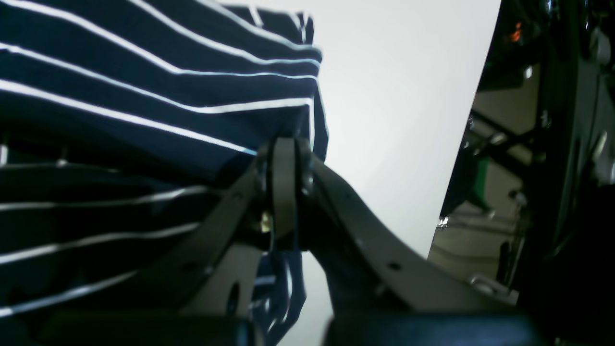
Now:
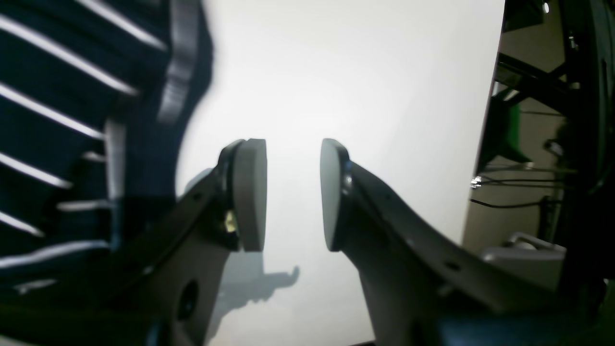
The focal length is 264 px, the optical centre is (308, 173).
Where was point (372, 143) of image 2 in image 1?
hidden
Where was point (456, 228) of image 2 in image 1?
hidden
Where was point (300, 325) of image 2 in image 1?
out of view
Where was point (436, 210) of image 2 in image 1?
hidden
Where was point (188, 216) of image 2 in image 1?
on the gripper
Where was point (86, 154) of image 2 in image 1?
moved
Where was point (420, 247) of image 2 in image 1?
on the gripper
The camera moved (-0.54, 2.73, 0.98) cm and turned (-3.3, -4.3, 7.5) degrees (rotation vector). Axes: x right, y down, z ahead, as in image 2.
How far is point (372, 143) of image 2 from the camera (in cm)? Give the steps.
Match in image 1: hidden, so can't triangulate
Estimated depth: about 24.5 cm
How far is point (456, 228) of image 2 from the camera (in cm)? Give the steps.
Match in image 1: hidden, so can't triangulate
Estimated depth: about 31.7 cm
